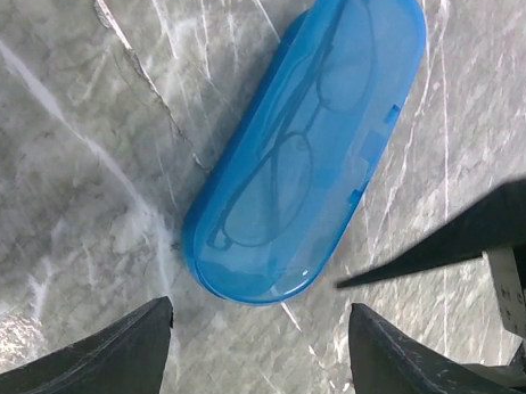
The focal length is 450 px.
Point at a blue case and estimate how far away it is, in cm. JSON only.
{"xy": [269, 216], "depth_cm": 20.7}
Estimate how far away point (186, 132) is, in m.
0.202
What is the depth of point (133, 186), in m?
0.190
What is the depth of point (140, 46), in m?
0.180
